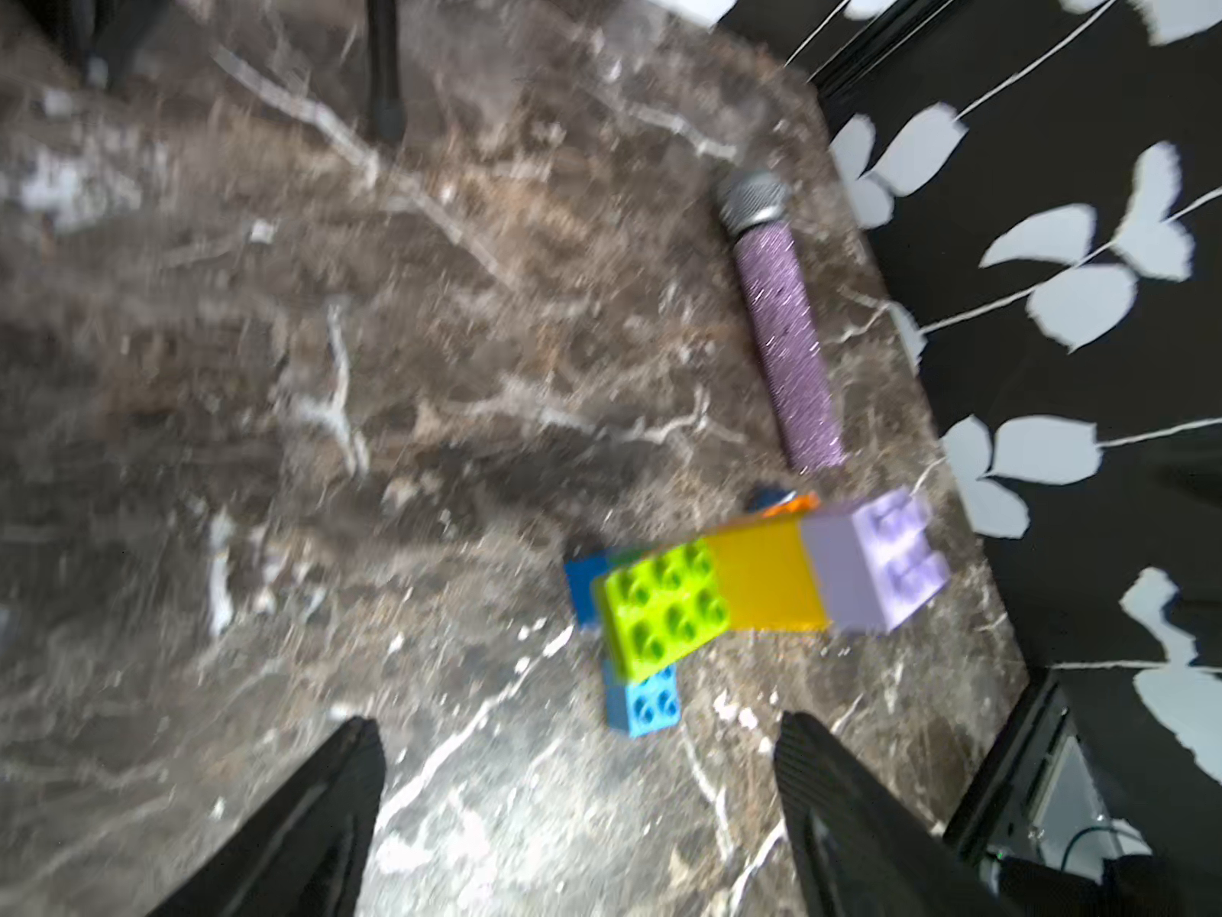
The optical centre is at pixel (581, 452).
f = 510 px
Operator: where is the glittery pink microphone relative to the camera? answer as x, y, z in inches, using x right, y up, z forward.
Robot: (6.5, 3.1, 15.5)
